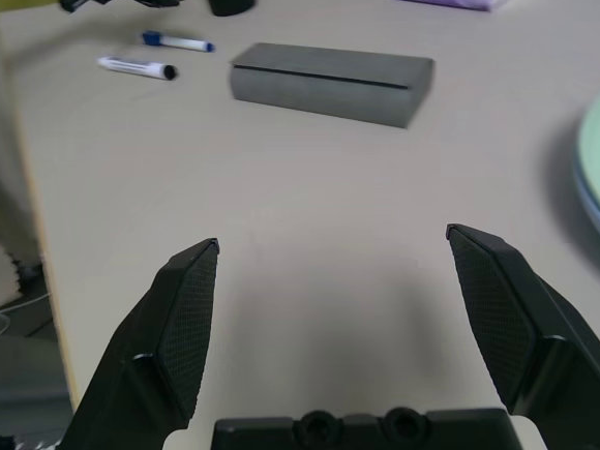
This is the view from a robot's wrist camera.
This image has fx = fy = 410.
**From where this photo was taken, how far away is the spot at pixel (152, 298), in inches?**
3.7 in

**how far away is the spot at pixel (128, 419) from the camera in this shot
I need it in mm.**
76 mm

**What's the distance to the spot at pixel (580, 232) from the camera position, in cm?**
21.7 cm

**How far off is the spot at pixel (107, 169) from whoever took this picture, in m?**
0.318 m

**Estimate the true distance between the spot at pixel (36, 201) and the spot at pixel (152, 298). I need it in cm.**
26.6 cm

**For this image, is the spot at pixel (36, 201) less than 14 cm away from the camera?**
no

